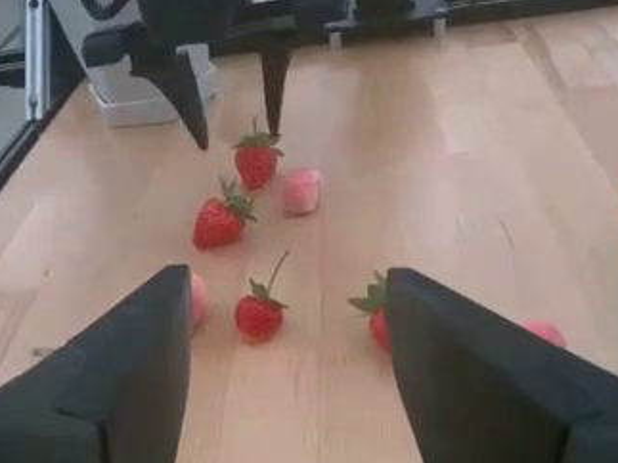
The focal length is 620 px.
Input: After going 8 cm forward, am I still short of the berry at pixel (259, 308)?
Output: yes
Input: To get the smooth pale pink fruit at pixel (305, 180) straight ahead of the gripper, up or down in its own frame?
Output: down
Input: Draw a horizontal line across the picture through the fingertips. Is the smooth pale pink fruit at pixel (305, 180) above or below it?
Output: above
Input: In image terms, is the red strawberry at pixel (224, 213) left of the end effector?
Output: yes
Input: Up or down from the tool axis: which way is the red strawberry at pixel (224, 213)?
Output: down
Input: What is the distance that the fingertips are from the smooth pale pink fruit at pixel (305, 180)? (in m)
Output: 0.325 m
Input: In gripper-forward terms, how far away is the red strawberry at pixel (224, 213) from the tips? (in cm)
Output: 29.1 cm
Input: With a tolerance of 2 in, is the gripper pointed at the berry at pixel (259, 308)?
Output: no
